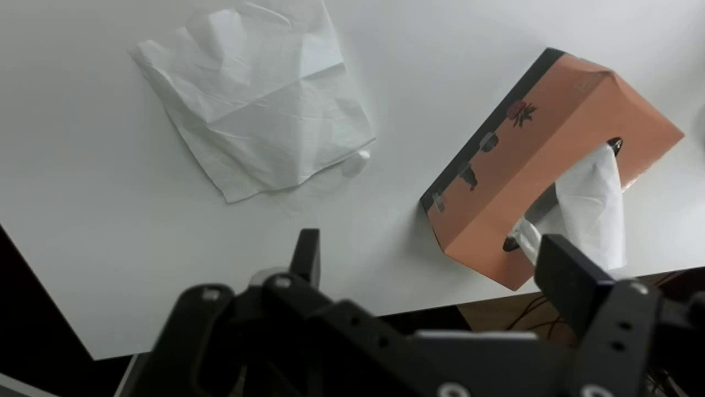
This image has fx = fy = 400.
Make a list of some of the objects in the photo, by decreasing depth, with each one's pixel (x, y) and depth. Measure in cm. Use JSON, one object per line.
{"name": "white tissue", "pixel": [261, 94], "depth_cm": 44.4}
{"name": "white tissue", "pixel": [589, 194], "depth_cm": 38.6}

